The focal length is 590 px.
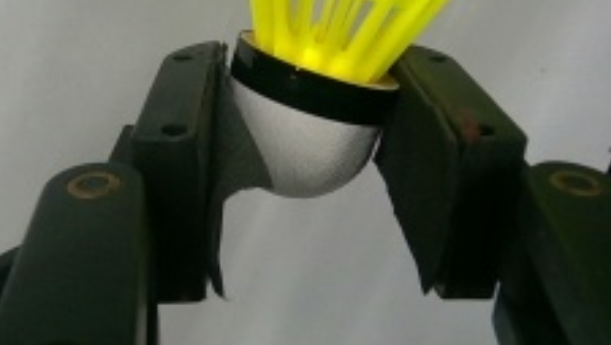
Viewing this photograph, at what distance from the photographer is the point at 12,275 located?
0.196 ft

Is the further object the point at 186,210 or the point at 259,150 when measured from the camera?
the point at 259,150

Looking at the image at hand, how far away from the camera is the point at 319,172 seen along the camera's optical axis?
0.10 metres

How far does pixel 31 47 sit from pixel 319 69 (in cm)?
9.1

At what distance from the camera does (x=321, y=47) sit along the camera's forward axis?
9.1cm

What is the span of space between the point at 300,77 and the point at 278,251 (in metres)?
0.08

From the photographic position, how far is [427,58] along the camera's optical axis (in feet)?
0.34

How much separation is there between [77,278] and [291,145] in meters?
0.04

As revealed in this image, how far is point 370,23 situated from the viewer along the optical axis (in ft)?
0.29

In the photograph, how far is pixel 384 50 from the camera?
93 millimetres

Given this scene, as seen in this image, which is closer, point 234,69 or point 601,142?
point 234,69

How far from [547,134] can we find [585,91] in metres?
0.02

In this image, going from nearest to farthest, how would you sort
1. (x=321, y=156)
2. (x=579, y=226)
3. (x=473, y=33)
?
(x=579, y=226) → (x=321, y=156) → (x=473, y=33)

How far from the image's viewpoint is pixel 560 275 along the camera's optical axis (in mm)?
67

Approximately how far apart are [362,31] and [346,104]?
1.2 centimetres

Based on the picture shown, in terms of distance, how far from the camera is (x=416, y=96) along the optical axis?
0.305 feet

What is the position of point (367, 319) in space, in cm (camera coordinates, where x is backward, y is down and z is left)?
(-16.8, 4.0, -1.7)

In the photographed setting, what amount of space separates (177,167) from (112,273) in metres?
0.02

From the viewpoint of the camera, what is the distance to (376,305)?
6.60 inches

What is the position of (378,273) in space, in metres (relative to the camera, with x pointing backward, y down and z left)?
(-0.166, 0.027, -0.020)

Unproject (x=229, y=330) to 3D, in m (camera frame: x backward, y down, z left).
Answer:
(-0.165, 0.043, 0.021)

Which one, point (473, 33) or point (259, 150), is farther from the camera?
point (473, 33)

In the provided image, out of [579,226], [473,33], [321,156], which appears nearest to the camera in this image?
[579,226]
